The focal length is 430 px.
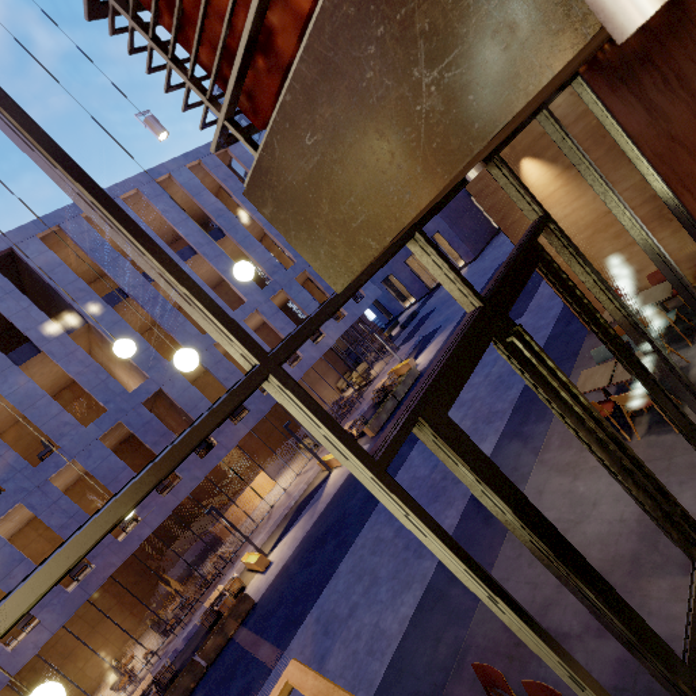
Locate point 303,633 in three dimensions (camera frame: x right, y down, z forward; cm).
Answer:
(-102, 676, 1023)

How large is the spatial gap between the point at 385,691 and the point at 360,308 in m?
20.0

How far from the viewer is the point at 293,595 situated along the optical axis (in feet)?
40.3

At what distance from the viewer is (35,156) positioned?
8.84 ft

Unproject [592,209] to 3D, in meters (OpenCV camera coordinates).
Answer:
(4.91, -2.78, 8.50)

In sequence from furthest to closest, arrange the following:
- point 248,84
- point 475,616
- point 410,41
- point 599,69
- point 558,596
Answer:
point 475,616, point 558,596, point 599,69, point 248,84, point 410,41

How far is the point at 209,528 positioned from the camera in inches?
905

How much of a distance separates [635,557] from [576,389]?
8.41 feet

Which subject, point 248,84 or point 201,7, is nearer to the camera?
point 201,7

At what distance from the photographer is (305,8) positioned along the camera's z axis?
141 cm

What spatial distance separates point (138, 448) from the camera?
23.9 m

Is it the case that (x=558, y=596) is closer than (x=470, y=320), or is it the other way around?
(x=470, y=320)

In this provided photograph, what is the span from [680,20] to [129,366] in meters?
20.5

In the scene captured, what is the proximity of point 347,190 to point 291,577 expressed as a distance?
1410 cm

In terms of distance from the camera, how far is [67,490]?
21.8 meters

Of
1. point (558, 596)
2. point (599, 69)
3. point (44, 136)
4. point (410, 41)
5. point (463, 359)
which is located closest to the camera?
point (410, 41)

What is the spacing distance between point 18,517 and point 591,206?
73.0 feet

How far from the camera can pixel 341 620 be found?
9.41 metres

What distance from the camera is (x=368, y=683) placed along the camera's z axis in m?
7.32

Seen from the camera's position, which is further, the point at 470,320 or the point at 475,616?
the point at 475,616

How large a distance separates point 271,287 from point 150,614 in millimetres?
17227

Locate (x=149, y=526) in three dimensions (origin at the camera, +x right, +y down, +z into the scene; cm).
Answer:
(-752, 680, 1680)

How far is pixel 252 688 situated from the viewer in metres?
10.1
